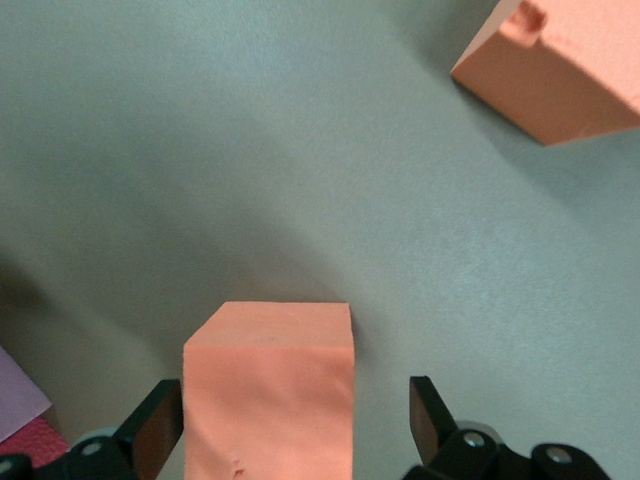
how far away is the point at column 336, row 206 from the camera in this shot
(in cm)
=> 18.7 cm from the camera.
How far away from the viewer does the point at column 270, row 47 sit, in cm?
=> Roughly 18.0 cm from the viewpoint.
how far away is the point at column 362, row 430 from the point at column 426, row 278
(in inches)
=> ~3.4 in
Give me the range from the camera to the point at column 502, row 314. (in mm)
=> Looks like 192 mm.
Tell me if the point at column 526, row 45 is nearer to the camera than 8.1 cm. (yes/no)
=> No
